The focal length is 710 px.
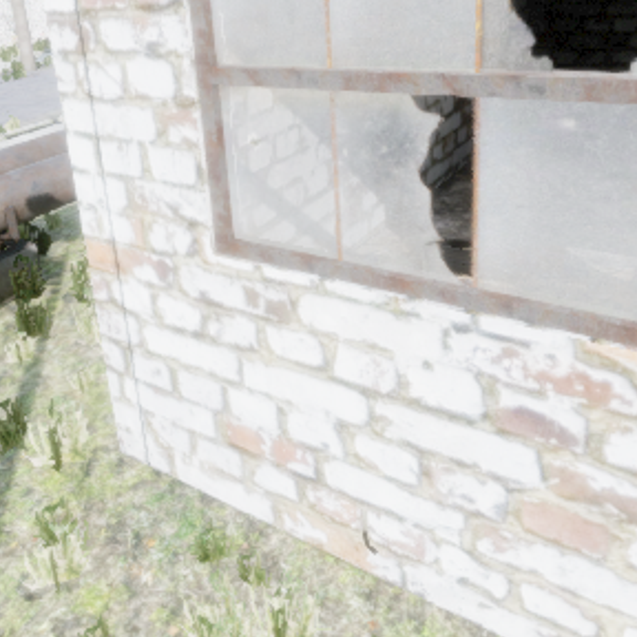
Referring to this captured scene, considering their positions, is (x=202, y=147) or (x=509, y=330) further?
(x=202, y=147)

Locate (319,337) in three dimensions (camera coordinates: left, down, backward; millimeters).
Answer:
(10, 67, -3800)

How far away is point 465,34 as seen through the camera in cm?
868

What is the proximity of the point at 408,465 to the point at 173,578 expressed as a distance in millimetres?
1578

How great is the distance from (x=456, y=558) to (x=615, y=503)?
0.96 m

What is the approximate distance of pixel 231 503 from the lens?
486 cm

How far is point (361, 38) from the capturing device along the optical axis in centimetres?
646

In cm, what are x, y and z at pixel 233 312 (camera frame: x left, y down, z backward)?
(50, -6, -406)

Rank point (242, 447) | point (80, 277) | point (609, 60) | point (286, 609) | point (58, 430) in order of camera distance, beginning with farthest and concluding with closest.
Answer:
point (609, 60), point (80, 277), point (58, 430), point (242, 447), point (286, 609)

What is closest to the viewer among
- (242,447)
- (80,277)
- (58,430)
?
(242,447)

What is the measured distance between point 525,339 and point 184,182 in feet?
6.26

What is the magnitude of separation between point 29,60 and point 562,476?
24397 mm

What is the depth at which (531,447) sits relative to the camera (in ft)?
11.3

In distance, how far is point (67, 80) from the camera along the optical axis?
3936 millimetres

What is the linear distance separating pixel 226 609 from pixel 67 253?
5.88 metres

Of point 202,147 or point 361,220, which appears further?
point 361,220

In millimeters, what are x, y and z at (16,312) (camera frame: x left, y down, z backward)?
(2946, -76, -6722)

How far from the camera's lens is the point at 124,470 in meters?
5.17

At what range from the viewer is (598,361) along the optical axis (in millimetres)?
3067

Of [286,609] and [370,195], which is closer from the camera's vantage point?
[286,609]

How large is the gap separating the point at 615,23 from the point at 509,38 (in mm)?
1745

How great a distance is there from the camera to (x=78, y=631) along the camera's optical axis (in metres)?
4.09

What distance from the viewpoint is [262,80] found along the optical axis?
3.29 meters
